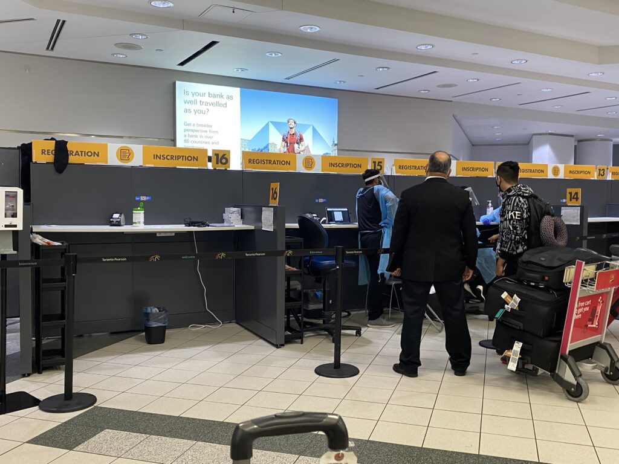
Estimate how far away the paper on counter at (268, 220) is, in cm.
455.5
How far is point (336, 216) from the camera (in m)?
5.887
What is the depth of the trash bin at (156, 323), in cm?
454.3
